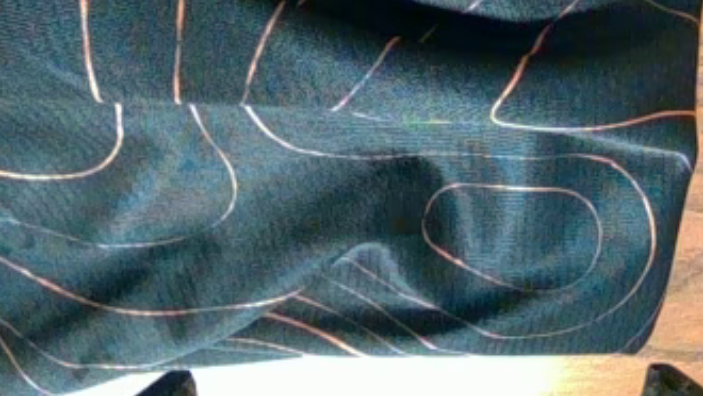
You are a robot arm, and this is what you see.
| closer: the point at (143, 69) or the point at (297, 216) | point at (143, 69) |
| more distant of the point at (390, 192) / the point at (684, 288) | point at (684, 288) |
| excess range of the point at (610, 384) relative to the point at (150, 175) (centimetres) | 5.2 |
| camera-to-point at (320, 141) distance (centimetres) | 14.7 |
